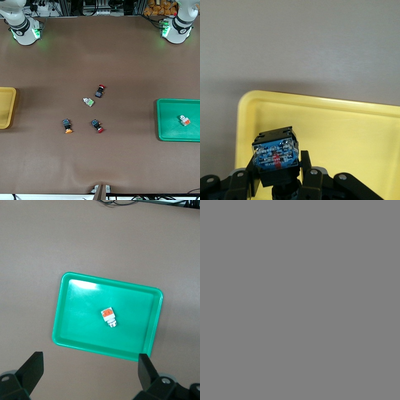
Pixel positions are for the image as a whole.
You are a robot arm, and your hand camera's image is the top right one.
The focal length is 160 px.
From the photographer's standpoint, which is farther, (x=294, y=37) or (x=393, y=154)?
(x=393, y=154)

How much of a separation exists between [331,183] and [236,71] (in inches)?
10.51

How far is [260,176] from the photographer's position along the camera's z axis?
0.411 feet

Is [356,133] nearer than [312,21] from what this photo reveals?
No

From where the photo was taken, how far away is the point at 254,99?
28.8cm

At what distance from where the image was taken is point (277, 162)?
0.123 meters

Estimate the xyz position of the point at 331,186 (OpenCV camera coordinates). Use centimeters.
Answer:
(2.1, 5.8, 10.8)

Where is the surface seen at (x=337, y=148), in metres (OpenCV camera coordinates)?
(0.073, 0.094, 0.317)

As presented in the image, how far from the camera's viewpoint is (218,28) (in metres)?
0.295

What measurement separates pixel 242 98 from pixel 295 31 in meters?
0.153

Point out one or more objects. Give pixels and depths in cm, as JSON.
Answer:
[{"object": "black-bodied button", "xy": [275, 153], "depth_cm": 12.3}]

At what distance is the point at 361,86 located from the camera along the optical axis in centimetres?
29.8

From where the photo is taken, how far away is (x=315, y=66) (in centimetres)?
29.7

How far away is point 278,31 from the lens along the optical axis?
0.291 meters

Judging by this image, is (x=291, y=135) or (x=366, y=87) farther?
(x=366, y=87)

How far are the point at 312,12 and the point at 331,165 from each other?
0.290 m

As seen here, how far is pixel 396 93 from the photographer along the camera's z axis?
29.7 centimetres

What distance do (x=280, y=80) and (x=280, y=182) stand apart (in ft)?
0.676
